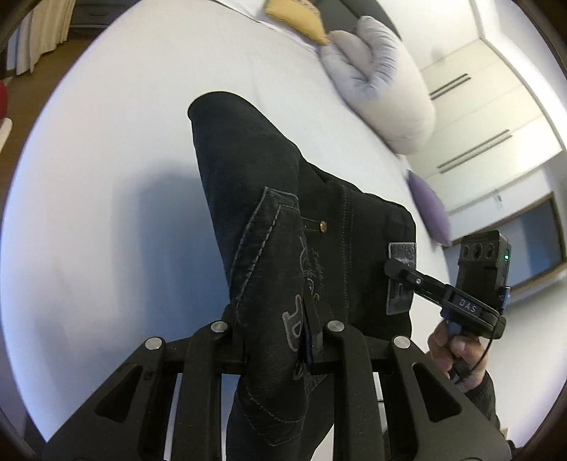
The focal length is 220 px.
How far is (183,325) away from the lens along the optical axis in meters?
0.18

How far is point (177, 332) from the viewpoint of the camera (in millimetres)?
177

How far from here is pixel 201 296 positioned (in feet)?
0.68

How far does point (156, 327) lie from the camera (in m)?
0.17

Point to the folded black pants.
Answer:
(255, 184)

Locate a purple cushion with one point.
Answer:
(429, 209)

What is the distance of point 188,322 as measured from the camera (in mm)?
188

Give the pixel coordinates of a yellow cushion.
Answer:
[297,17]

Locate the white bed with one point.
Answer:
(106, 177)

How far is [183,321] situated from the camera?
0.18m

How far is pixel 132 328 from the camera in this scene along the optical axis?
6.00 inches

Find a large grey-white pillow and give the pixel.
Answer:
(383, 84)
